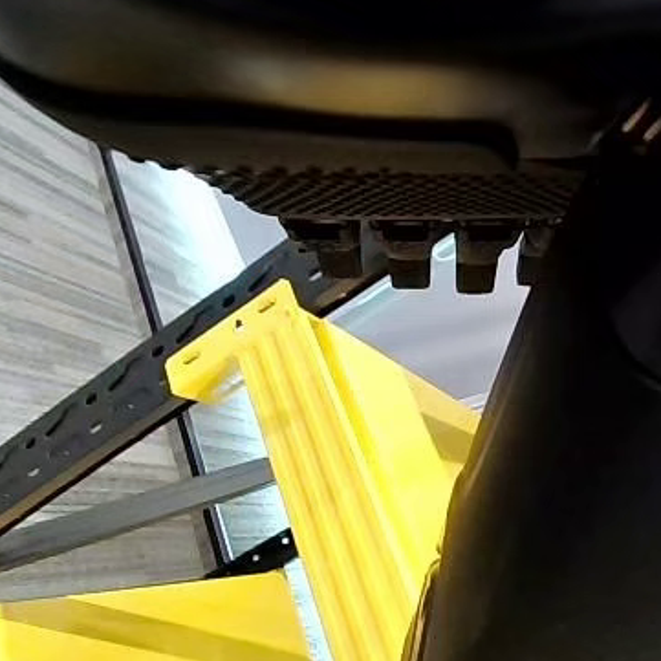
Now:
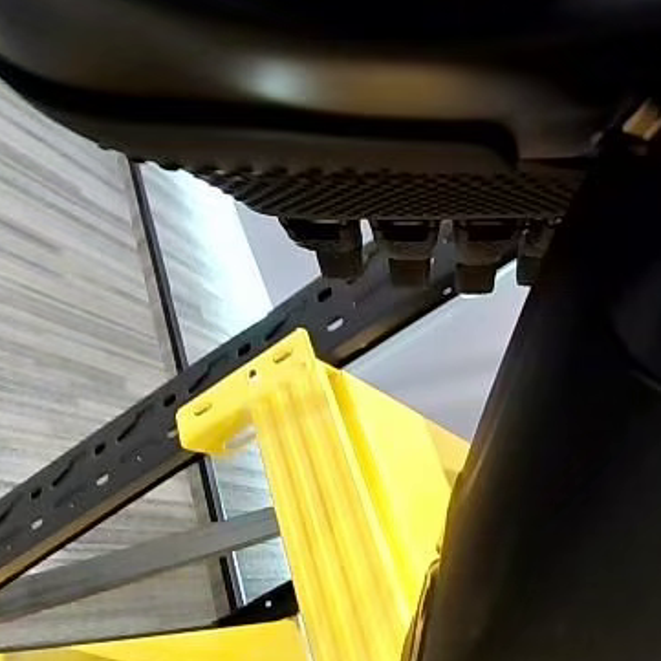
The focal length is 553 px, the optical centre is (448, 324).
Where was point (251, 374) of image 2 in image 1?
[237, 324]
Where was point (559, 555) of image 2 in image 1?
on the gripper
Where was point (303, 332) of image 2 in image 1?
[285, 282]
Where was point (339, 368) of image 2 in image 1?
[322, 318]
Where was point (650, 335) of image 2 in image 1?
on the gripper
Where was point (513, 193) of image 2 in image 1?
on the gripper
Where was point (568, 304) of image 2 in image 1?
on the gripper
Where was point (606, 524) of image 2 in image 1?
on the gripper
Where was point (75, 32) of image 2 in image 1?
on the gripper
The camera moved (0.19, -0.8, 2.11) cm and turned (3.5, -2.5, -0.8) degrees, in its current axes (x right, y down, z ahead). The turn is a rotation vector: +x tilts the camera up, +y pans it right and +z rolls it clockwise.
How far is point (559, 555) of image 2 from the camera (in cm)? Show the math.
Match in image 1: it moves with the camera, so can't triangulate
Depth ≈ 6.8 cm
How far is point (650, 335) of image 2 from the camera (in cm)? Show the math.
Match in image 1: it moves with the camera, so can't triangulate
Depth ≈ 5.5 cm
